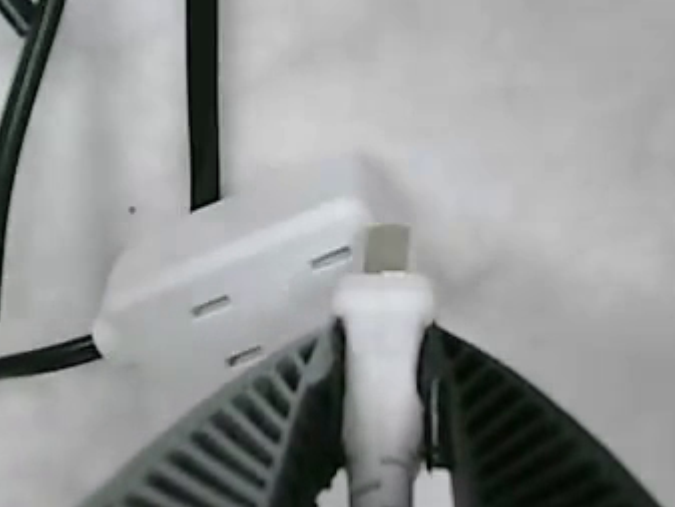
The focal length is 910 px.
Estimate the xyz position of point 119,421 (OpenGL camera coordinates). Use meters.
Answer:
(-0.042, -0.033, -0.184)

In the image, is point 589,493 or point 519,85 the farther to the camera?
point 519,85

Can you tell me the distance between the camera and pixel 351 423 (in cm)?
12.4

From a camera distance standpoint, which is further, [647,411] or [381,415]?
[647,411]

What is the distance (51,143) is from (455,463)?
8.6 cm

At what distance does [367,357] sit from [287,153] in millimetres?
47

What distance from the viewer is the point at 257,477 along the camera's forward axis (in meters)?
0.10

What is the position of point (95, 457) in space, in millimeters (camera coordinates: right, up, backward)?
(-48, -40, -190)

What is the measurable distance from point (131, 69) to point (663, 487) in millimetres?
152

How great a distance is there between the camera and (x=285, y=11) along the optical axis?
142 millimetres

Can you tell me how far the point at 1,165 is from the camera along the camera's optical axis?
0.486ft

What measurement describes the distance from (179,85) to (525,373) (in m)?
0.09

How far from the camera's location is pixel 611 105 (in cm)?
15.6

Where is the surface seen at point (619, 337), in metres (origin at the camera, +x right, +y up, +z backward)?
(0.058, -0.017, -0.185)

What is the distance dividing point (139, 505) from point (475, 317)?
9.4 cm

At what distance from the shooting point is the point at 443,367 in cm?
12.2

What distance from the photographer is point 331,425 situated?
11.9 centimetres

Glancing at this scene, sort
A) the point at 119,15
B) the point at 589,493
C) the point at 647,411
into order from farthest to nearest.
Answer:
the point at 647,411, the point at 119,15, the point at 589,493

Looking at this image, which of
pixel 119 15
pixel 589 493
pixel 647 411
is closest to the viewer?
pixel 589 493

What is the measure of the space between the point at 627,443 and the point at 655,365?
0.02m

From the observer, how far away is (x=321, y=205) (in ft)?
0.50

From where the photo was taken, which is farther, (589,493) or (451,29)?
(451,29)

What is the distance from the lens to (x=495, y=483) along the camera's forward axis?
10.1cm
